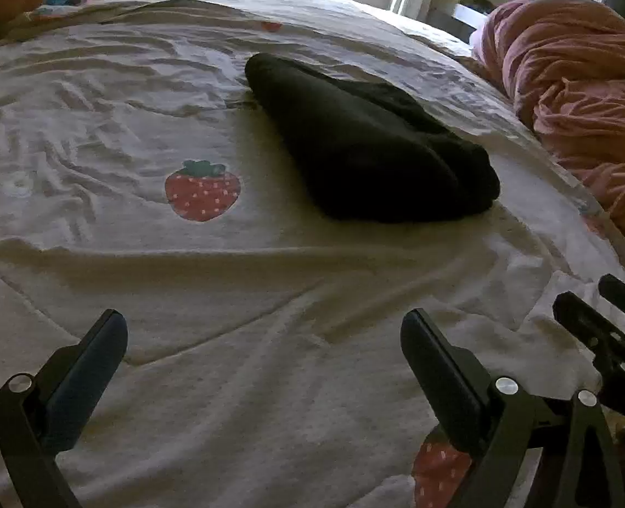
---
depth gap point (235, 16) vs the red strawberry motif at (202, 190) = 33.6 centimetres
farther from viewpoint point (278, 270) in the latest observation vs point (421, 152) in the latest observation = point (421, 152) in the latest observation
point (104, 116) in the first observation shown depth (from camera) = 26.0 centimetres
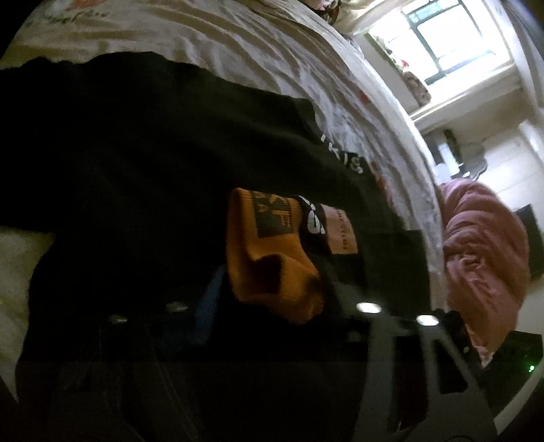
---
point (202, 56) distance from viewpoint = 16.0 centimetres
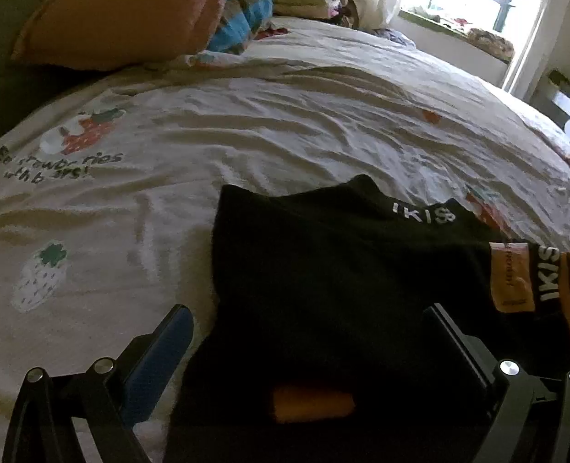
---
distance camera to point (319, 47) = 77.7 centimetres
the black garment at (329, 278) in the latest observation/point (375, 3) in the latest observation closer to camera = the black garment at (329, 278) in the latest observation
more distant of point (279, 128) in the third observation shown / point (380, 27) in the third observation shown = point (380, 27) in the third observation shown
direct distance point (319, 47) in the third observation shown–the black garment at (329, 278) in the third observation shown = 85.8 centimetres
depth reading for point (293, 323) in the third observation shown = 17.2 centimetres
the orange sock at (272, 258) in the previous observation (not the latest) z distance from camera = 9.3 centimetres
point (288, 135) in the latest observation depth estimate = 35.2 centimetres
